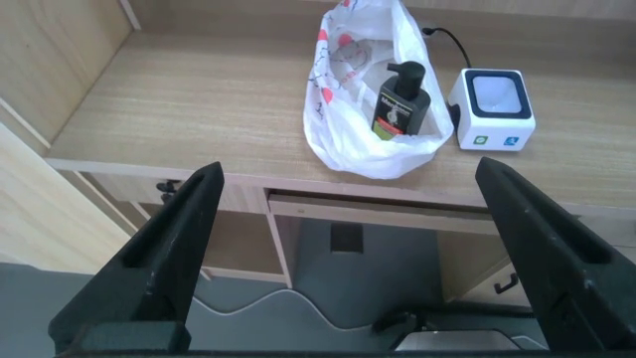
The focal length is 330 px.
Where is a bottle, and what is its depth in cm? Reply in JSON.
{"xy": [402, 103], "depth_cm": 41.4}
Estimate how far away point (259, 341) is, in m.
0.986
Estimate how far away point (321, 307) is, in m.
1.040
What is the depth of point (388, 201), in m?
0.561
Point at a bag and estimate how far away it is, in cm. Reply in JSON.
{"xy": [370, 36], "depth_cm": 59.3}
